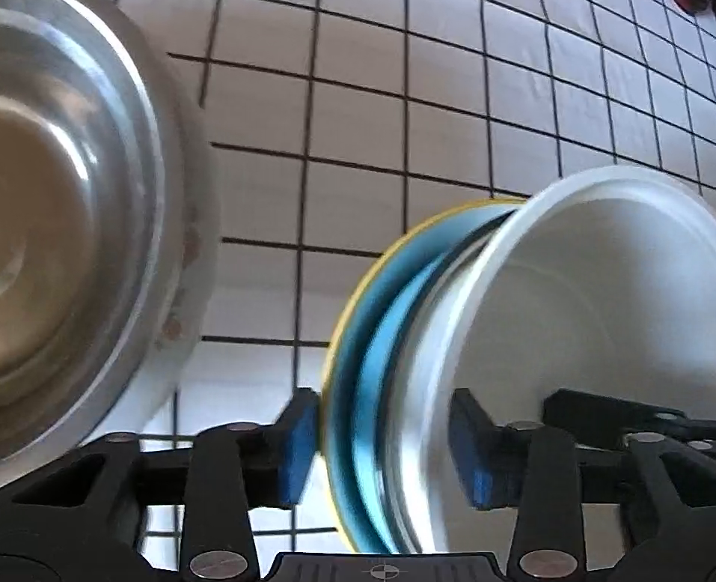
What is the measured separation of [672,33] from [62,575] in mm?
485

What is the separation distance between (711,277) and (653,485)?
0.392 ft

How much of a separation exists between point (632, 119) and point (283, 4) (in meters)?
0.233

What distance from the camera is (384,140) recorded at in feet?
0.828

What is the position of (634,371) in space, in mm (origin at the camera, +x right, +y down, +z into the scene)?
(102, 31, 188)

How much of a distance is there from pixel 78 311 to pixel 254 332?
7.0cm

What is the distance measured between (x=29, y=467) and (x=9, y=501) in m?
0.078

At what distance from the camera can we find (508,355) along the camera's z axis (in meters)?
0.188

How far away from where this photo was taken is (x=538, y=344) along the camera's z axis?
0.624 ft

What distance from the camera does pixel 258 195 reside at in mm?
227

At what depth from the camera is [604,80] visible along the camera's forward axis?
0.317 meters

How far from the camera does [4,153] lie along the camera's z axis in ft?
0.588

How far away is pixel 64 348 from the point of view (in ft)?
0.591

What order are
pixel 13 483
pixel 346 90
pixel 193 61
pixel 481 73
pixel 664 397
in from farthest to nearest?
1. pixel 481 73
2. pixel 346 90
3. pixel 193 61
4. pixel 664 397
5. pixel 13 483

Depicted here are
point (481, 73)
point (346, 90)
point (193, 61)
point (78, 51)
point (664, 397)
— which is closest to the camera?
point (78, 51)

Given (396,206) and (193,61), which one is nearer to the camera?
(193,61)

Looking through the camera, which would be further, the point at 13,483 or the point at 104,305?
the point at 104,305

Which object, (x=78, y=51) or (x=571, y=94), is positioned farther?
(x=571, y=94)

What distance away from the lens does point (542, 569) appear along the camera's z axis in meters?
0.059

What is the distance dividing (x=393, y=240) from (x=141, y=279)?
0.125 m

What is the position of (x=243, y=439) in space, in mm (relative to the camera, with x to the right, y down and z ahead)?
(-21, 27, 98)

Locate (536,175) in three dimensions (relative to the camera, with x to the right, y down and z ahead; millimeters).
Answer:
(95, -61, 284)

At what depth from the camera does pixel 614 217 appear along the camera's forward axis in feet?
0.521
